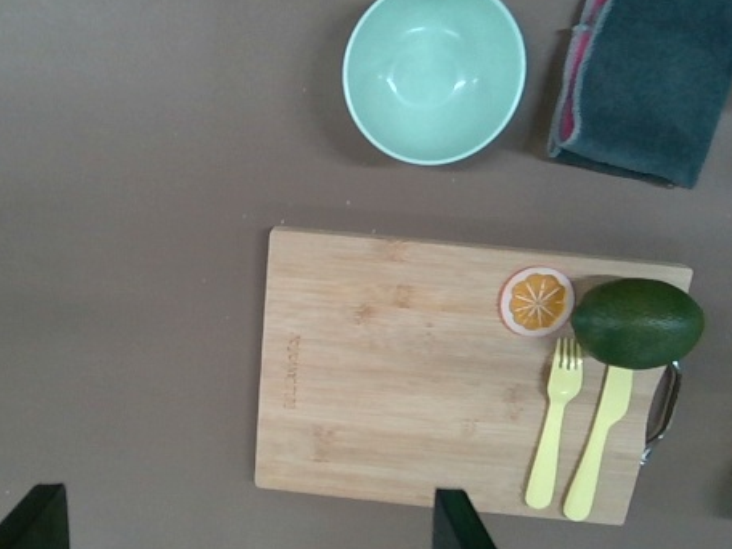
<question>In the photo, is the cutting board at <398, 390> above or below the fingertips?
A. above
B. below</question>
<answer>A.</answer>
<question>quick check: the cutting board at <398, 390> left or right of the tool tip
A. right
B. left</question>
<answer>A.</answer>
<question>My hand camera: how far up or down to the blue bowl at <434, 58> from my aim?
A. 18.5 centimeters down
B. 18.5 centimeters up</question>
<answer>B.</answer>
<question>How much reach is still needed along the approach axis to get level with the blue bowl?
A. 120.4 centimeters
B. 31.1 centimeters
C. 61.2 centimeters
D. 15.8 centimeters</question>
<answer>B.</answer>
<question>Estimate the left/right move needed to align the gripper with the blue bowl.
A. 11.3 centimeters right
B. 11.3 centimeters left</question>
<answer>A.</answer>
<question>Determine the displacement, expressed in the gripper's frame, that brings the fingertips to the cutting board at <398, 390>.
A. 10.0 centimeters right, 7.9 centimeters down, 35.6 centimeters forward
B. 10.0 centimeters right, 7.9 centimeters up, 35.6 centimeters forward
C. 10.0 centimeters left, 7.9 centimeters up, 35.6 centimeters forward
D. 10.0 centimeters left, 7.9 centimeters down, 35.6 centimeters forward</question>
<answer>A.</answer>
